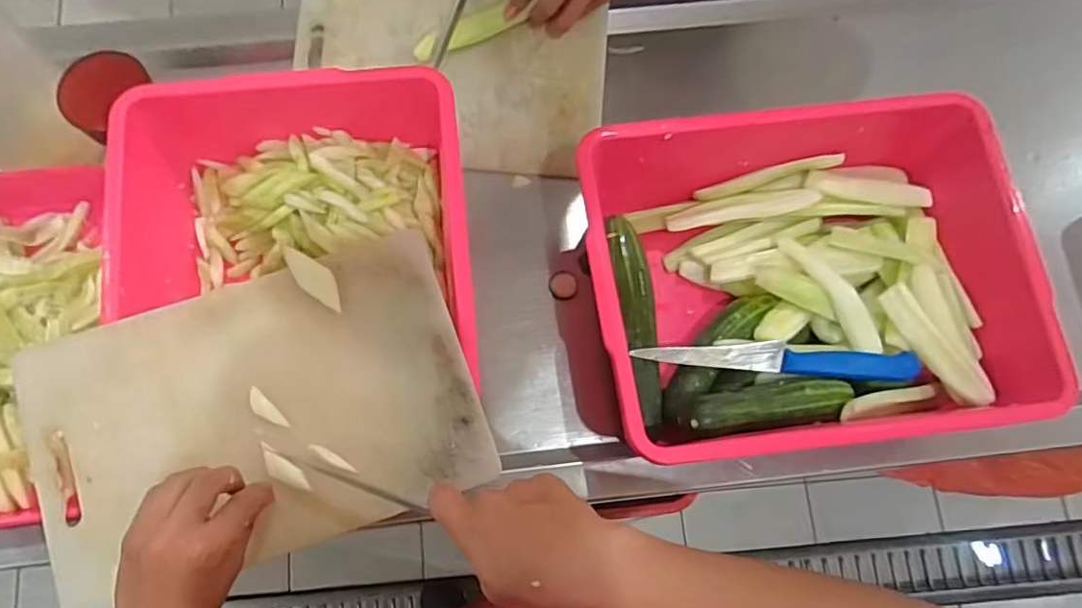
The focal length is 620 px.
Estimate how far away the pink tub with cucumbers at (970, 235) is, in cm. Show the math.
Edge pixels: (596, 302), (1042, 253)
True size ≈ 44.0 cm
Size in pixels = √((1042 − 596)² + (302 − 253)²) = 449 px
Distance = focal length × true size / size in pixels = 620 × 44.0 / 449 = 60.8 cm
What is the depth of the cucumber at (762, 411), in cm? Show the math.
Edge pixels: (690, 415), (855, 395)
True size ≈ 15.3 cm
Size in pixels = √((855 − 690)² + (415 − 395)²) = 166 px
Distance = focal length × true size / size in pixels = 620 × 15.3 / 166 = 57.1 cm
